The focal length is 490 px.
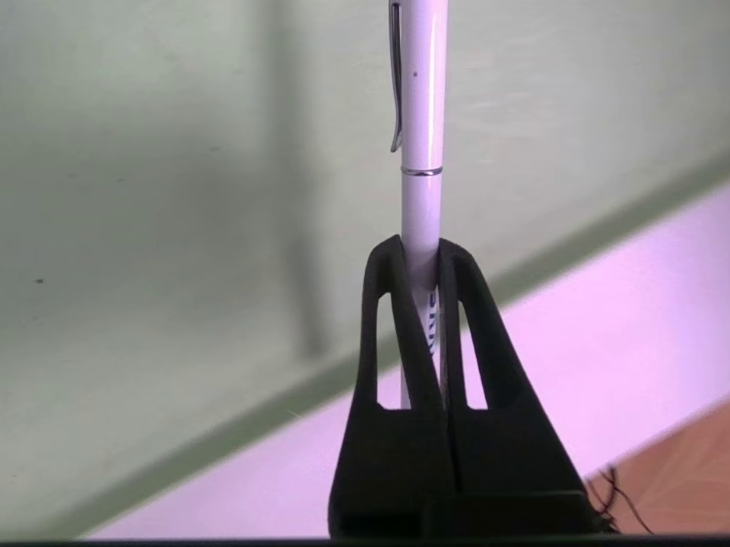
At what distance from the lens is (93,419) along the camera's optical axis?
18.0 cm

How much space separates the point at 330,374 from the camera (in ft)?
0.636

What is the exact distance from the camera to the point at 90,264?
0.517 ft

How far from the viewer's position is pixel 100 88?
13.8cm

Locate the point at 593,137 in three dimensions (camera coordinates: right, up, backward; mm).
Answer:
(85, 50, -178)

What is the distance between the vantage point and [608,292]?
0.688 feet

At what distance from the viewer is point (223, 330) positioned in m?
0.177

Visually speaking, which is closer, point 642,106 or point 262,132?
point 262,132

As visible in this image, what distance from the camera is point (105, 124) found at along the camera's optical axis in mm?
142

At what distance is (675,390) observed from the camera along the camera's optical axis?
0.245m

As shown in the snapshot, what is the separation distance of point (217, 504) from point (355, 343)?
9.4 cm

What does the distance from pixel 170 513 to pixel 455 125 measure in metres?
0.191

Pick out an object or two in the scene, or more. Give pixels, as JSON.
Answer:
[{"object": "pen", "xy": [422, 122]}]

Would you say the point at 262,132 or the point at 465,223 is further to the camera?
the point at 465,223

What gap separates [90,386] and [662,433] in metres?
0.272

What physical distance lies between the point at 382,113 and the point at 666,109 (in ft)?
0.365

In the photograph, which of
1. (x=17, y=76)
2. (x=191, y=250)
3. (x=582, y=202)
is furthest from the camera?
(x=582, y=202)

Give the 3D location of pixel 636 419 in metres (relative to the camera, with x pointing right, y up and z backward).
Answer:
(0.140, -0.075, -0.247)
